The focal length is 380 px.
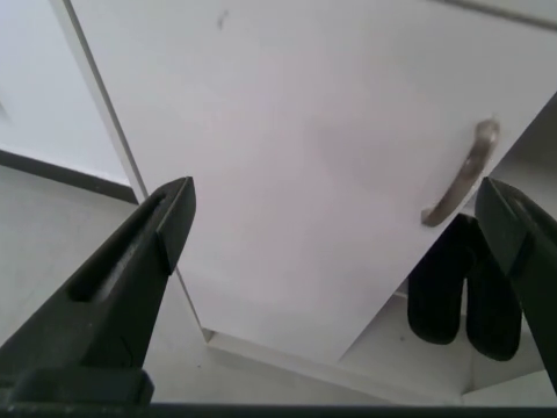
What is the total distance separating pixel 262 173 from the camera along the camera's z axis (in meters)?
0.339

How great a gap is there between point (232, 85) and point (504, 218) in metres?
0.212

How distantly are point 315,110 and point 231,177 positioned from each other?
4.81 inches

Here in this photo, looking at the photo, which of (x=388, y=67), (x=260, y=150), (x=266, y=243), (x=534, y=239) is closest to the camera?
(x=534, y=239)

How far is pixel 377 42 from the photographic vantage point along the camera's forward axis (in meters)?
0.210

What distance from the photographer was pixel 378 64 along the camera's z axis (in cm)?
22.1

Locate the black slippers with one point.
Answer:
(491,314)

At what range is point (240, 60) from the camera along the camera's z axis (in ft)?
0.822

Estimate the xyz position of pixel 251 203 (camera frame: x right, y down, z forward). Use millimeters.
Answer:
(-27, -5, 386)

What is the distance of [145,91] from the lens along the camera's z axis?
0.301m

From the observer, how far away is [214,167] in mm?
355

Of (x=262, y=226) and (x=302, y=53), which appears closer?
(x=302, y=53)

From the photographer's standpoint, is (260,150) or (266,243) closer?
(260,150)

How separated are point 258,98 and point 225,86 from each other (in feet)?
0.079

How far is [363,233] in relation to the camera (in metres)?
0.366

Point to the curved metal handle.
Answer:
[465, 179]

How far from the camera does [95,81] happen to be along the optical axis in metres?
0.303

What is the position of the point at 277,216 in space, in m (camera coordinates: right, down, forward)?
(0.000, 0.008, 0.389)
